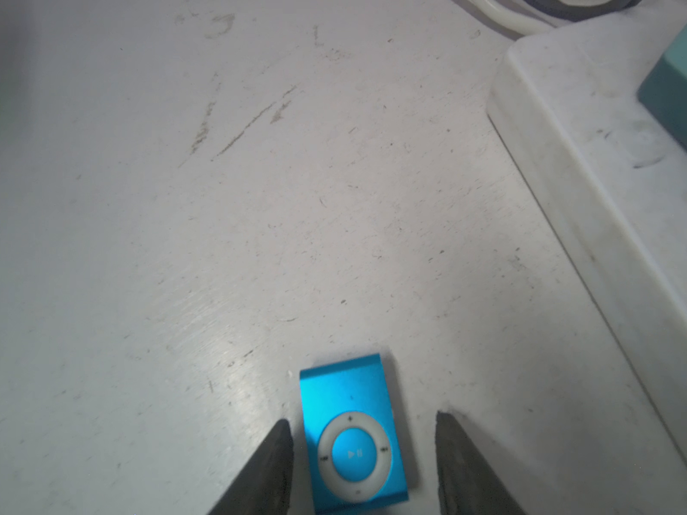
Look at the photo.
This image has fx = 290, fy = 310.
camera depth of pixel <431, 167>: 0.139 meters.
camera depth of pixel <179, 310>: 0.119 meters.
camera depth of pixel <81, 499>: 0.095 meters.
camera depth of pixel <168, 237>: 0.133 meters.
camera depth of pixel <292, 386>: 0.104 meters.
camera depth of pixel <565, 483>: 0.088 meters.
